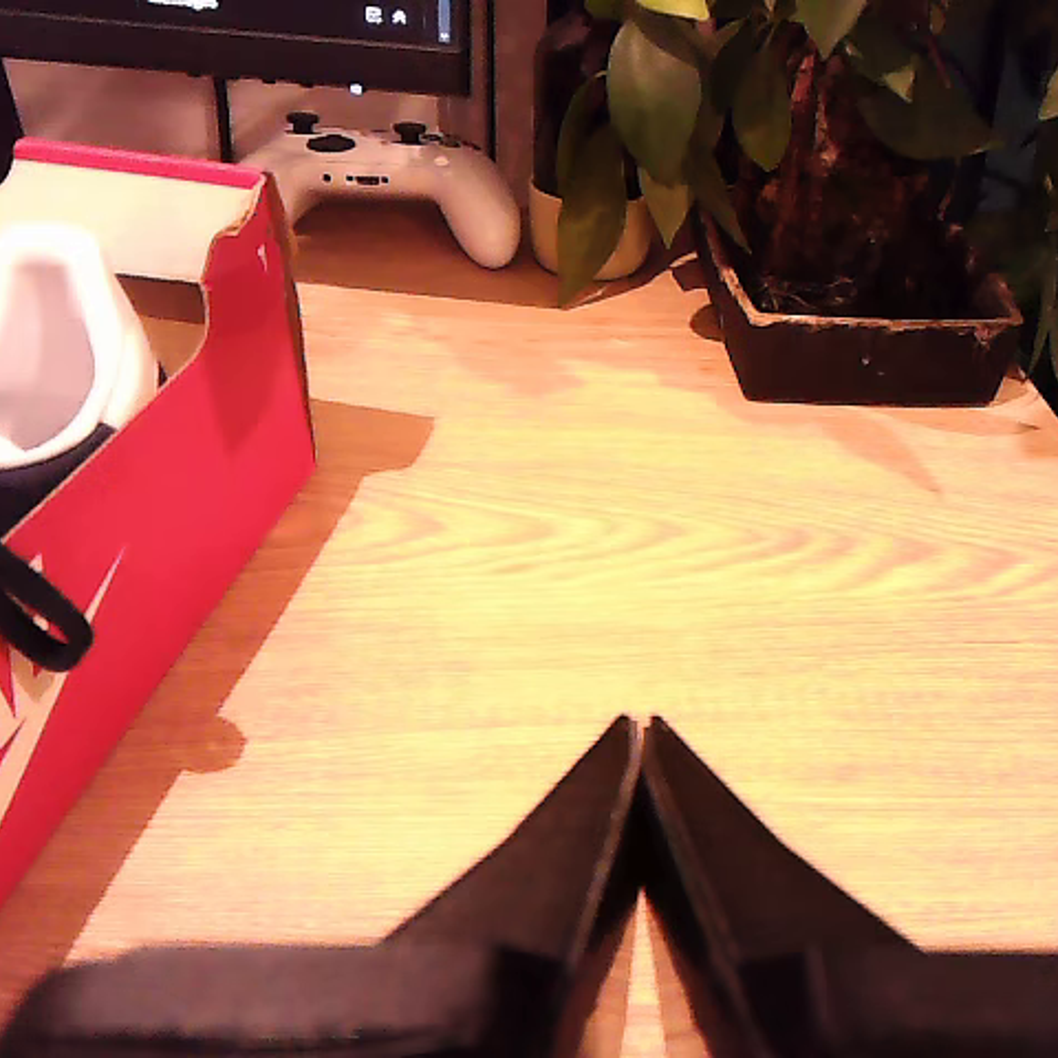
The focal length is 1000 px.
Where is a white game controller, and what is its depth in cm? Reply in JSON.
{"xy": [318, 164], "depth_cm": 52.4}
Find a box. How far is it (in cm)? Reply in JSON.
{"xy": [157, 523], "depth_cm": 27.0}
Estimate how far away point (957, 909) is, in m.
0.252
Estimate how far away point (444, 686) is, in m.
0.298
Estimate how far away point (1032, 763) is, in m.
0.292
